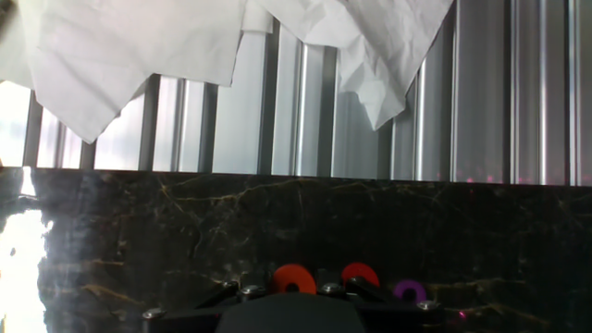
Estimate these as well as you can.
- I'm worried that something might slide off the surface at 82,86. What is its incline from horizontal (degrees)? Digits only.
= 5
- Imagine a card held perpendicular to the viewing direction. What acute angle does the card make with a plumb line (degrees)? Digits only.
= 84
